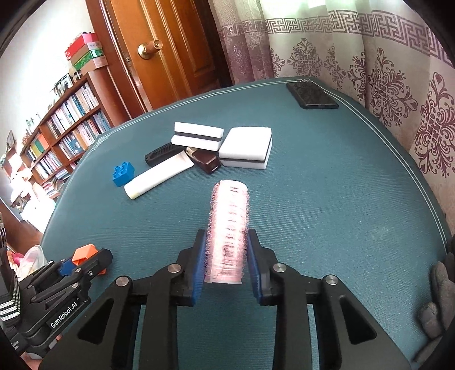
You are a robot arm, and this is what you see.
Question: The pink hair roller doesn't move. Which way, right or left, does the black phone need to travel in the image to reach it?
Answer: left

Question: Determine if the black comb sits right or left of the black phone in the picture.
Answer: left

Question: which way does the brown bottle need to move to get to the black phone? left or right?
Answer: right

Question: In terms of the image's left and right, which way does the white tube go to reach the pink hair roller?
Answer: right

